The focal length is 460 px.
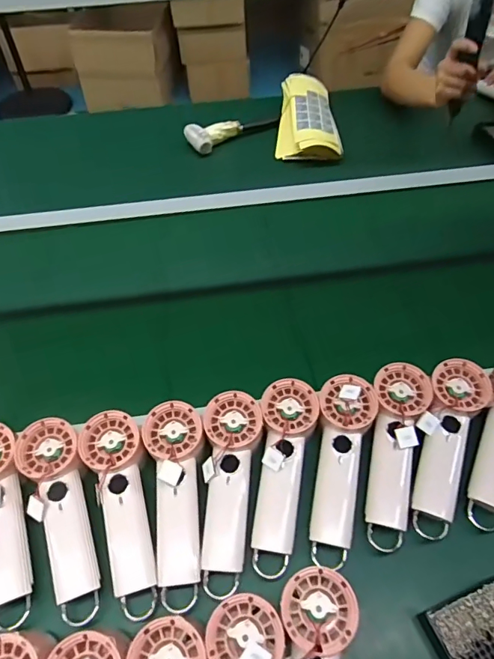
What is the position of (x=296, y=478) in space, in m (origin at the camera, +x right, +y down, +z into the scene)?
(0.053, 0.158, 0.488)

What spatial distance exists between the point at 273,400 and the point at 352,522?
14.7 cm

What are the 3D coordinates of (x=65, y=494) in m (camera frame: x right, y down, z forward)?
(-0.185, 0.169, 0.468)

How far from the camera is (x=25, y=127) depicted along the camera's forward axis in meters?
1.343

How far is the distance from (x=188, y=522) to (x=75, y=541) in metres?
0.110

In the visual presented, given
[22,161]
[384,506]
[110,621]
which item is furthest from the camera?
[22,161]

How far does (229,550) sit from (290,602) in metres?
0.079

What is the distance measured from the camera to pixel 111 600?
1.413ft

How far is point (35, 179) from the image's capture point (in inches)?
55.44

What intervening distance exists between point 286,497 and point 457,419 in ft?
0.682

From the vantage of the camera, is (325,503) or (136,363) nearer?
(325,503)

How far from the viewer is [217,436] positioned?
1.612 feet

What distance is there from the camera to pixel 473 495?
0.481 meters

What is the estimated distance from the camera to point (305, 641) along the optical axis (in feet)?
1.221

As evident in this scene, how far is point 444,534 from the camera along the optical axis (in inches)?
18.33

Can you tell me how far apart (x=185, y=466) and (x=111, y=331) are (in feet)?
1.206

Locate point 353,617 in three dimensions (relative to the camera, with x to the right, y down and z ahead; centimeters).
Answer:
(8.8, 23.9, 38.0)

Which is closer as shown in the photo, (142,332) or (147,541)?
(147,541)

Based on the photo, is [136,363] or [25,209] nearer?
[136,363]

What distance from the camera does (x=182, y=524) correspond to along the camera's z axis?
45.8 centimetres

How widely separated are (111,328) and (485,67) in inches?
43.09

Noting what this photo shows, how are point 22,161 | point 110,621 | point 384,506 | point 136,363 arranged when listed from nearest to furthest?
point 110,621 → point 384,506 → point 136,363 → point 22,161

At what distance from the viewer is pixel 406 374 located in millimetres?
529
